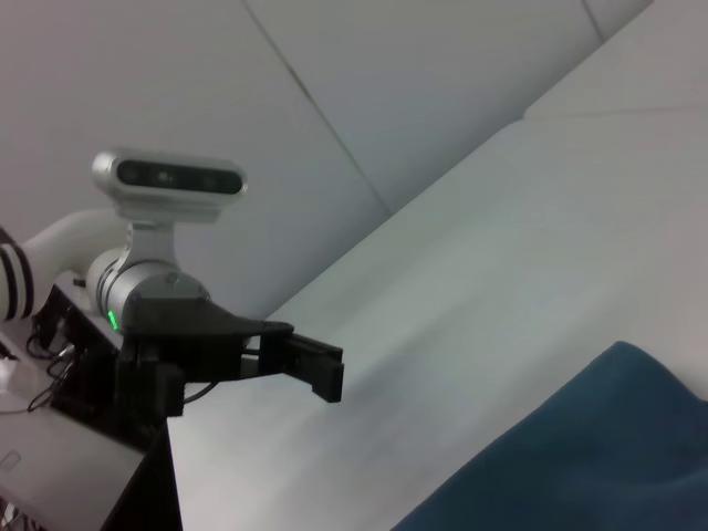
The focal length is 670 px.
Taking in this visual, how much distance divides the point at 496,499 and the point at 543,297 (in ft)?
0.693

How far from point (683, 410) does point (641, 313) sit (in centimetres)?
12.4

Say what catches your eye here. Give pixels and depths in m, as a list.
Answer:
- blue shirt (585,453): 0.326 m

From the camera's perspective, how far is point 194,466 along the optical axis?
65.6 cm

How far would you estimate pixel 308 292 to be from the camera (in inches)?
33.73

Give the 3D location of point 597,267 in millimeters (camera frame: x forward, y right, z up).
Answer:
(499, 176, 1)

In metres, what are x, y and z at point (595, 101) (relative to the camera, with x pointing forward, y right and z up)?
(0.776, 0.271, 0.193)

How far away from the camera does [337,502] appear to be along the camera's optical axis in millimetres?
461

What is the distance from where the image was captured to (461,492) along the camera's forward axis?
346 mm

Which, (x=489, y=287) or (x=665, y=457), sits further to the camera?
(x=489, y=287)

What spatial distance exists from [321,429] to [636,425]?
0.951ft

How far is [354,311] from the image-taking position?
28.07 inches

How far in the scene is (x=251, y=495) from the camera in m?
0.547

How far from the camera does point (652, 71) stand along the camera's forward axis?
2.444ft

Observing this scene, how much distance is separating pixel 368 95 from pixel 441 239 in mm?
283

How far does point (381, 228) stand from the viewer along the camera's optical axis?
87.9cm

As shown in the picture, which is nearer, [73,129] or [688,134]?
[688,134]

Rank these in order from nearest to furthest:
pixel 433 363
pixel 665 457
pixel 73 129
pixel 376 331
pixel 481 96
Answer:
pixel 665 457
pixel 433 363
pixel 376 331
pixel 73 129
pixel 481 96
